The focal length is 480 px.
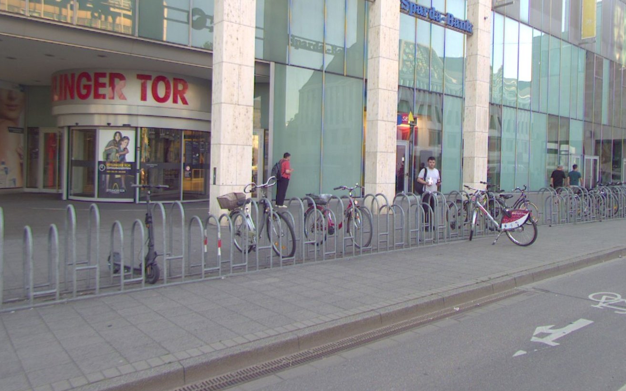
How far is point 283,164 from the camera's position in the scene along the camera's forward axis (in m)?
15.0

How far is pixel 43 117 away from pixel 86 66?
5.74 meters

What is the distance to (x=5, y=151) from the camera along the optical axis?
1863 cm

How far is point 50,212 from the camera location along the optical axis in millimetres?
12115

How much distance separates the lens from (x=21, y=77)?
57.6ft

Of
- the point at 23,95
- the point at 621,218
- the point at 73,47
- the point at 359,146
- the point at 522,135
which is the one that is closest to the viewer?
the point at 73,47

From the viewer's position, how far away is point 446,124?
21.1 metres

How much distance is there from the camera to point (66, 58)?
13.9m

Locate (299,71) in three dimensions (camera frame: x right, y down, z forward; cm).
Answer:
(-44, -410, 1605)

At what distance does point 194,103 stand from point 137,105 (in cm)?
182

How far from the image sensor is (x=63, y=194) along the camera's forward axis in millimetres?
16262

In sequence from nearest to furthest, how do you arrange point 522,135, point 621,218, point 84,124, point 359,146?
1. point 621,218
2. point 84,124
3. point 359,146
4. point 522,135

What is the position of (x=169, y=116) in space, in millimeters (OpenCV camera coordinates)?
(-4715, -2521, 15683)

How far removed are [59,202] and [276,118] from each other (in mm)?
7125

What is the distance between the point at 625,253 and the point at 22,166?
20.6m

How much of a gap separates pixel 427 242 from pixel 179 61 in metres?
9.07

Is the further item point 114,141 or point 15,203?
point 114,141

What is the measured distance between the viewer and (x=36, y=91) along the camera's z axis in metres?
19.3

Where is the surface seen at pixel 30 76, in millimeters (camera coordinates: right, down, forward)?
(-10103, -4136, 17190)

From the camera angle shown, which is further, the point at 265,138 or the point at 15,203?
the point at 265,138

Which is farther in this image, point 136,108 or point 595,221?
point 136,108

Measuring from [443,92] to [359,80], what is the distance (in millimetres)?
5239

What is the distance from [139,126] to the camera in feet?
50.6
